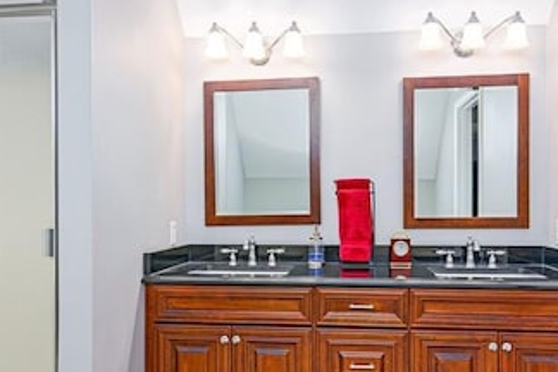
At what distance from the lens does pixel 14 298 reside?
1.96 m

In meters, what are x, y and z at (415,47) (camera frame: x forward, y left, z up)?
(2.69, -0.74, 0.74)

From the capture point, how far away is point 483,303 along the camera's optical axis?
6.59 ft

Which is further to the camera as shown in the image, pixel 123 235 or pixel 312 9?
pixel 312 9

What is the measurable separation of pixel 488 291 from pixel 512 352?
0.86ft

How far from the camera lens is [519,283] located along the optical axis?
1.99 m

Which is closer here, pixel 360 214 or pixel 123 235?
pixel 123 235

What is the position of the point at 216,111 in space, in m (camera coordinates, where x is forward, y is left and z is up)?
(2.83, 0.34, 0.41)

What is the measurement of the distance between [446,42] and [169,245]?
1.80 meters

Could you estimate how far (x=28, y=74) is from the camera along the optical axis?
1.98 meters

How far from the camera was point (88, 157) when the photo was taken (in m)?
1.80

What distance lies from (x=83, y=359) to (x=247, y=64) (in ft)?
5.69

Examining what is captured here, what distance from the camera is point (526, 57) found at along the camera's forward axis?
8.54 ft

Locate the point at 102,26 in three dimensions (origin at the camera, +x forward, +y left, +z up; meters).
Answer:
(1.89, 0.64, 0.58)

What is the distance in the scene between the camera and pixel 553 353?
6.42 feet

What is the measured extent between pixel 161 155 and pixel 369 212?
108cm

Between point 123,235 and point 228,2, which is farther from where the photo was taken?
point 228,2

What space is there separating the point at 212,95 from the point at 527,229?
1.84 metres

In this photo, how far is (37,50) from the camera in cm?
197

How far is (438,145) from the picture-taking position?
8.72ft

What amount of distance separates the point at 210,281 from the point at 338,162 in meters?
1.00
